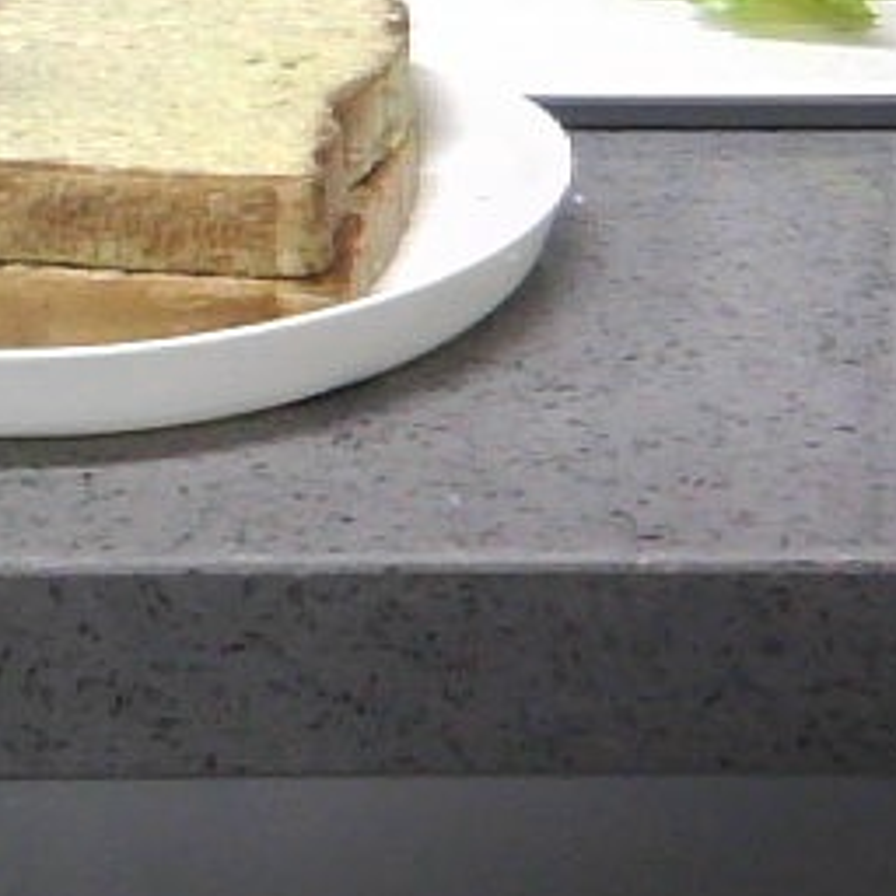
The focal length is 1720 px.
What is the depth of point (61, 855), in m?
0.30
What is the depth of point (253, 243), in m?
0.30
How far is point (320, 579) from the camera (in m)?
0.26
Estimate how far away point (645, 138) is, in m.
0.44
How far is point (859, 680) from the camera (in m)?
0.27
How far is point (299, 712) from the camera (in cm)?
26.7
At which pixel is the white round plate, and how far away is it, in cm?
(491, 180), 39.8 cm
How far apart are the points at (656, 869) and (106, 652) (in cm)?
10.7
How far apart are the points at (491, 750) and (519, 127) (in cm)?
16.9
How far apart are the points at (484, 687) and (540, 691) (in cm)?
0.9
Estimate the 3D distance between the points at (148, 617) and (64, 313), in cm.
6.6
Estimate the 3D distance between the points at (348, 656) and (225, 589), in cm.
2.1
